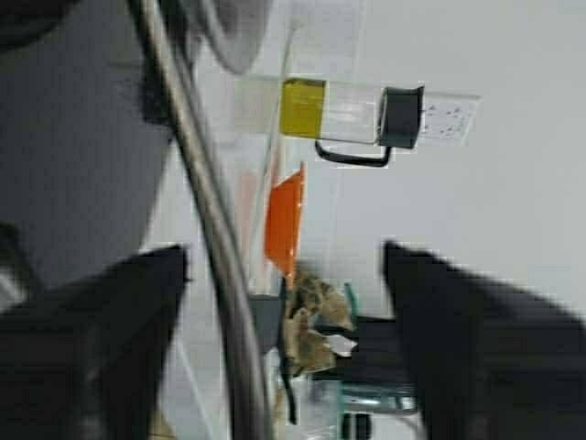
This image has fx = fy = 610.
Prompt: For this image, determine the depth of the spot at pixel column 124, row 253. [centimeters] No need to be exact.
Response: 24 centimeters

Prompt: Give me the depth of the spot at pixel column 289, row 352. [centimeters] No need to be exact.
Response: 140 centimeters

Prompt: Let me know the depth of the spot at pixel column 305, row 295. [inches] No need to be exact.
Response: 60 inches

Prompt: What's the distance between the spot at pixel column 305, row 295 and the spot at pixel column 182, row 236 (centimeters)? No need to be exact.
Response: 117 centimeters

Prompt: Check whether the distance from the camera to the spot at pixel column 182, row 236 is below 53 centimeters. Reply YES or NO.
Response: YES

